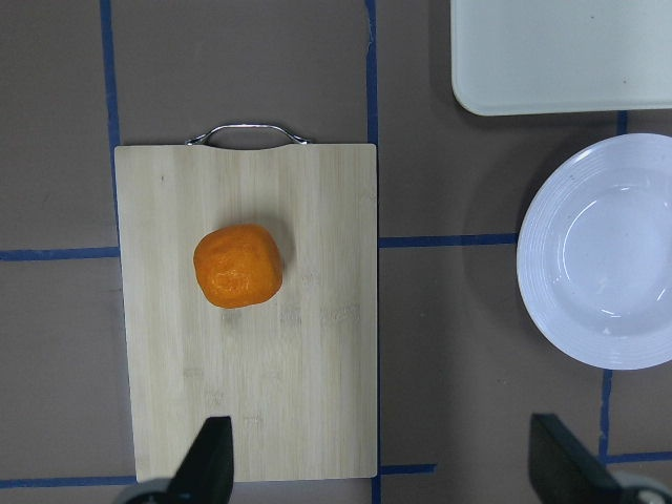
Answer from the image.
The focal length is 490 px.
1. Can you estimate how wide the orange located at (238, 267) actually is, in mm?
74 mm.
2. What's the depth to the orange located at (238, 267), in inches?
15.9 in.
